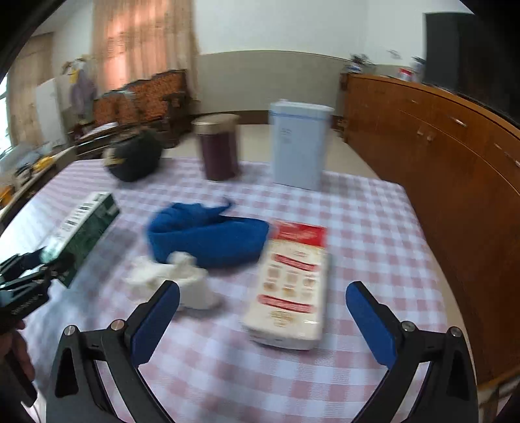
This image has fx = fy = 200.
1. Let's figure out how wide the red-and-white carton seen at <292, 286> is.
5.0 centimeters
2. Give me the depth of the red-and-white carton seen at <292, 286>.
The red-and-white carton seen at <292, 286> sits about 13.8 centimeters away.
